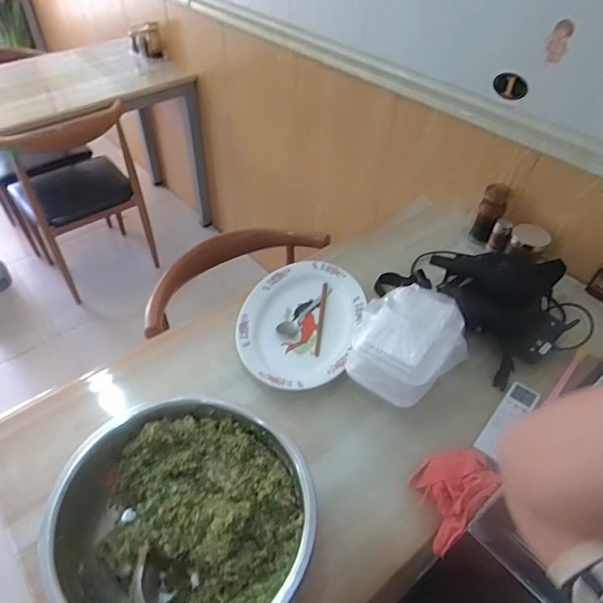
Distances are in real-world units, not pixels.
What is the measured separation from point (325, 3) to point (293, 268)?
85.5cm

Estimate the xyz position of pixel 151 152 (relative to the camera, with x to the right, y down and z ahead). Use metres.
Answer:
(-0.890, -0.863, 2.713)

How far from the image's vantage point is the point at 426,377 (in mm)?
749

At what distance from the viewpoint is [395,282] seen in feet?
3.779

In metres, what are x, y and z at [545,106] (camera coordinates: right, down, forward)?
(0.586, -0.466, 1.176)

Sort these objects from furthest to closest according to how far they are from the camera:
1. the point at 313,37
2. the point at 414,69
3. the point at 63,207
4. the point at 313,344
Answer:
the point at 63,207, the point at 313,37, the point at 414,69, the point at 313,344

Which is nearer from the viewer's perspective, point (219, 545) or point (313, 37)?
point (219, 545)

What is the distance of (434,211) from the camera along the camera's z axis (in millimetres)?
1427

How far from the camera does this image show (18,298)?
85.19 inches

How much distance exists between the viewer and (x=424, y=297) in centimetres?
84.6

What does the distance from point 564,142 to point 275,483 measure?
111.5 cm

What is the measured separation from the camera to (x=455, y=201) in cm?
137.3

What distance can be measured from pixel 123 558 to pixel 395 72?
1328mm

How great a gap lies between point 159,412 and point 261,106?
4.776ft

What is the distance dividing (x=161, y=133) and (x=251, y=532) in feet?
7.938

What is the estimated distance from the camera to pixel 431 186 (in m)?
1.427

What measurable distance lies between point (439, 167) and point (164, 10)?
56.09 inches

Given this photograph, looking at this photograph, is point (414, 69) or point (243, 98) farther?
point (243, 98)

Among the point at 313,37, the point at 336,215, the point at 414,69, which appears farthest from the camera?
the point at 336,215

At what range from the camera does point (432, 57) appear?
3.993 feet

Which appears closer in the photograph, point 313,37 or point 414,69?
point 414,69

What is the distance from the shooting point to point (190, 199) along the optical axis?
2.620m

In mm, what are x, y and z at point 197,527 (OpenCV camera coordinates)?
(-141, 309, 589)
